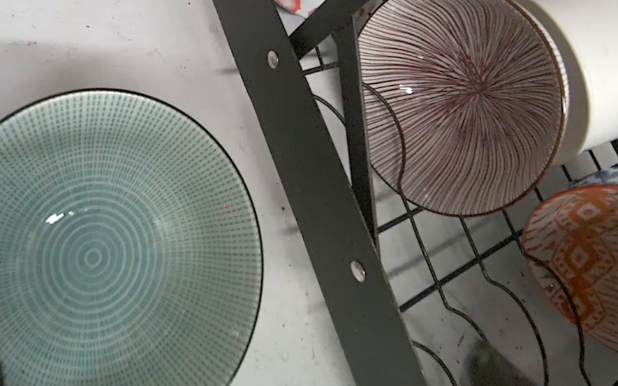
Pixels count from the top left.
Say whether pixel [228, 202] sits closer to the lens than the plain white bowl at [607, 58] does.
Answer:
Yep
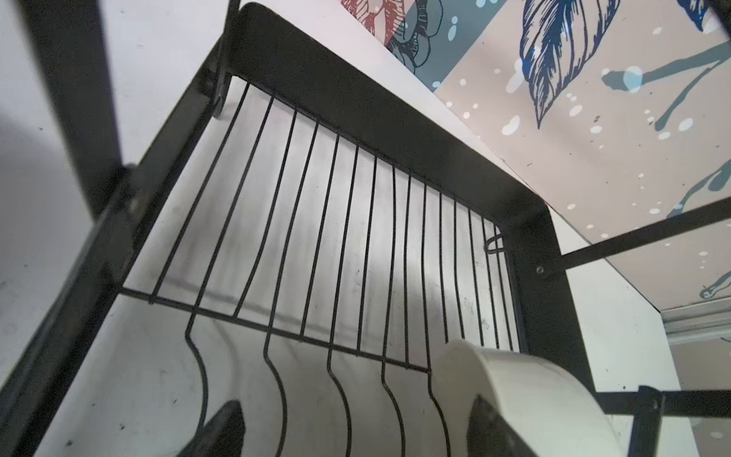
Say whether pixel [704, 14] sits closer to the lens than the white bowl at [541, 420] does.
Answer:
Nope
